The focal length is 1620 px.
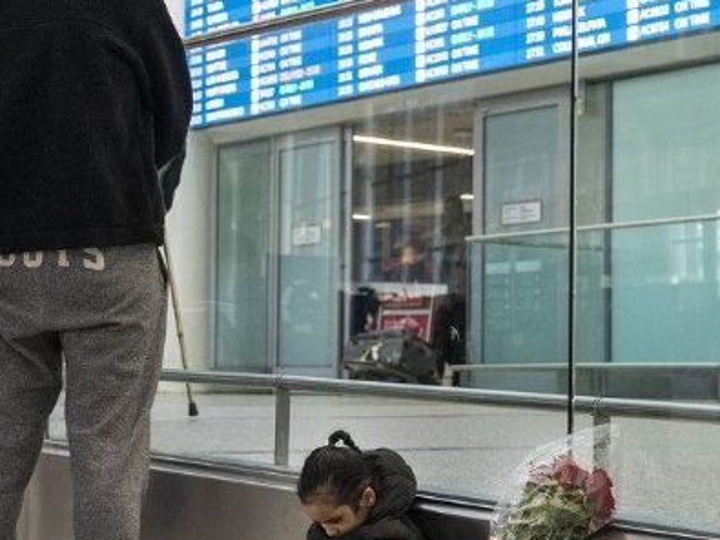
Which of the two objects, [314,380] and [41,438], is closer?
[41,438]

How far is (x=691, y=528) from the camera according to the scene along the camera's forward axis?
2.86 metres

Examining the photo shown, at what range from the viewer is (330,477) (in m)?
3.18

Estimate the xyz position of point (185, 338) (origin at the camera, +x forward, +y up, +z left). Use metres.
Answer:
(4.26, -0.18, 0.45)

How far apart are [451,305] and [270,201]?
734 millimetres

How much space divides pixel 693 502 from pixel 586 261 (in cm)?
54

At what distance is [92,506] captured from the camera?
9.31ft

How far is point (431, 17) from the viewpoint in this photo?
355cm

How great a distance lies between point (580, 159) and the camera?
10.6 feet

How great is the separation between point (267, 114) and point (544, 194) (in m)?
1.00

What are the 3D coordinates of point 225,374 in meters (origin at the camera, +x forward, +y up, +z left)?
(4.16, -0.26, 0.34)

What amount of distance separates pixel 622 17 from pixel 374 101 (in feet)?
2.60

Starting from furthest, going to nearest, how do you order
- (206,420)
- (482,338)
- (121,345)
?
(206,420) → (482,338) → (121,345)

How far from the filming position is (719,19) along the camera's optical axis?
268cm

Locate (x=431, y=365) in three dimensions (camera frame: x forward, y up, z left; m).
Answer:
(3.60, -0.21, -0.16)

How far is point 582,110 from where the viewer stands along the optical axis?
10.5 ft

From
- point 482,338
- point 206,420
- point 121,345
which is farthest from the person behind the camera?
point 206,420

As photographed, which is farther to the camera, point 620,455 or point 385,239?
point 385,239

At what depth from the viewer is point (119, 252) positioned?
286cm

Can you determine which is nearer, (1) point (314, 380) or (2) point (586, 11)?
(2) point (586, 11)

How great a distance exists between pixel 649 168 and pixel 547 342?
0.44m

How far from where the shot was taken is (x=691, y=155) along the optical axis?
3.00 m

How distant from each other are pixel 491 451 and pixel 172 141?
0.94 m
